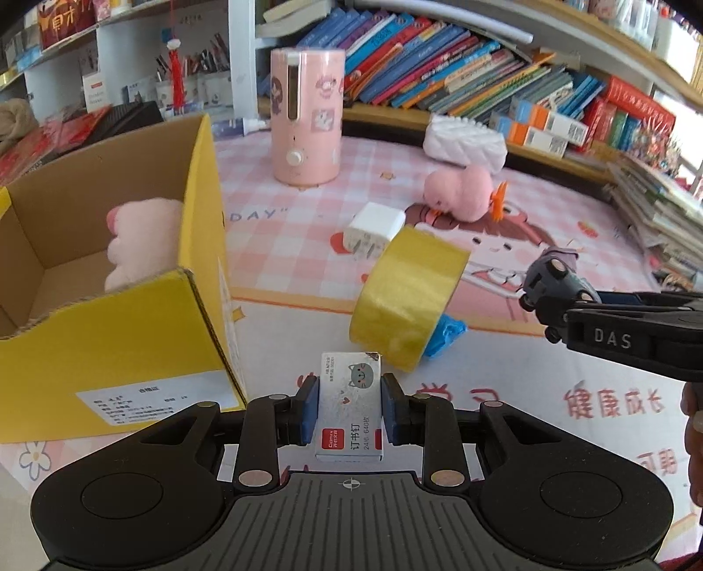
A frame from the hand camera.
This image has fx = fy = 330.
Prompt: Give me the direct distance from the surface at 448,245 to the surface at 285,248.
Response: 0.159 metres

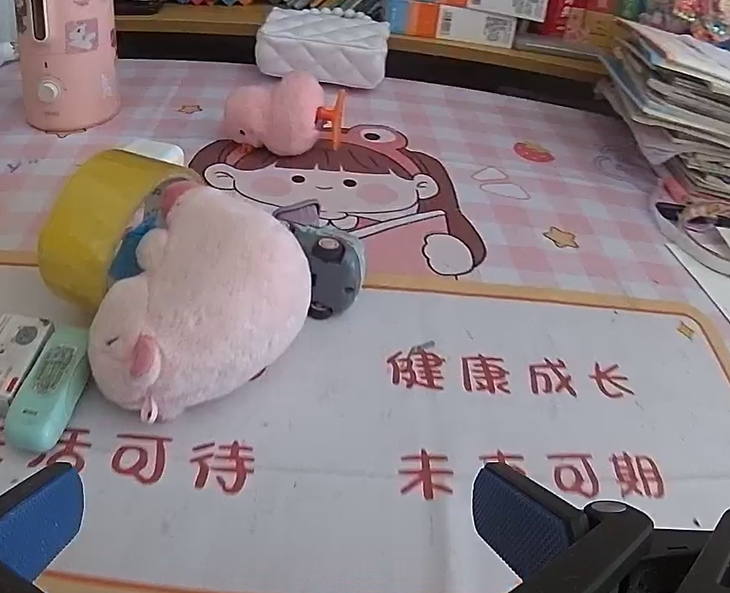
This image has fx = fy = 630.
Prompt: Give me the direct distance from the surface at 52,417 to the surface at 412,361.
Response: 0.178 metres

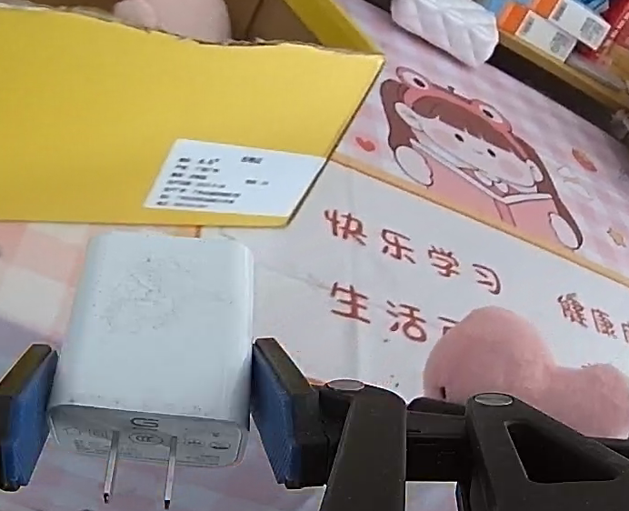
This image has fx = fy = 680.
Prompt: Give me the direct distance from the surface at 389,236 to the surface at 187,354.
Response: 0.313 metres

